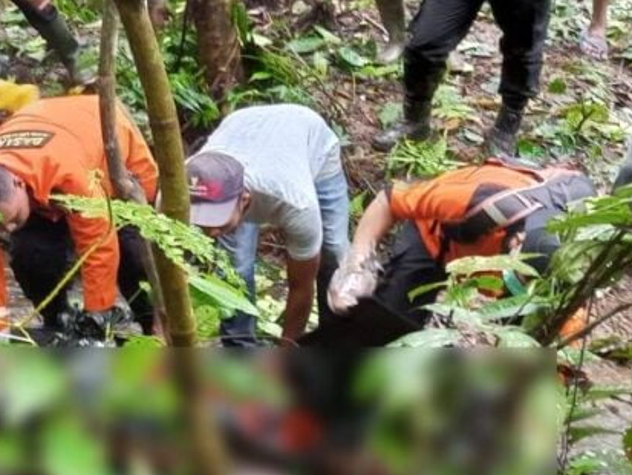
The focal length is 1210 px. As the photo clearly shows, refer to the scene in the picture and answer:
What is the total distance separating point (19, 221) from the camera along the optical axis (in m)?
3.79

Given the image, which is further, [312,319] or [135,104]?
[135,104]

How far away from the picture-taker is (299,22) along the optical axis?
7.17 m

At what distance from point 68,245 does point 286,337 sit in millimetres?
920

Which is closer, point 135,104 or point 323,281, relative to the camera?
point 323,281

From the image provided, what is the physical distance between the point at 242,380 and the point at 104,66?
45.6 inches

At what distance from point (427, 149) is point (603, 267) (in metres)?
3.78

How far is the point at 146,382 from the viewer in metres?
0.58

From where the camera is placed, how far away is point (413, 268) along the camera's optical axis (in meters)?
4.28

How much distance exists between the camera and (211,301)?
236 cm

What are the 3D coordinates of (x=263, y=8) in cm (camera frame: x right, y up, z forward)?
(-31, 137, 726)

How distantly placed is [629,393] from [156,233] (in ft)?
5.13

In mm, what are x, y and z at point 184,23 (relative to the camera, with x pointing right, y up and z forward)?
(-678, 1101, 6198)

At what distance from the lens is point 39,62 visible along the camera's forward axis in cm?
678

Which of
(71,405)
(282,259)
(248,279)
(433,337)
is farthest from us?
(282,259)

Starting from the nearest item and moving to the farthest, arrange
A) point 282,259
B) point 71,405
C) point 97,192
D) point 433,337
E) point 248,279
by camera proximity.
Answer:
1. point 71,405
2. point 433,337
3. point 97,192
4. point 248,279
5. point 282,259

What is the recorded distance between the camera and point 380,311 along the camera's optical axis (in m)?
3.53

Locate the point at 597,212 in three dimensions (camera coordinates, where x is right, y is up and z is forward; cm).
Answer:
(52, 5, 230)

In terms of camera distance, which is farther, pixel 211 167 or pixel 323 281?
pixel 323 281

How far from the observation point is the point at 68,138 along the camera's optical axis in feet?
12.9

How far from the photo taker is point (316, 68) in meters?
6.87

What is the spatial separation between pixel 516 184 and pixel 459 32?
2220 mm

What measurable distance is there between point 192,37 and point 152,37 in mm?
5169
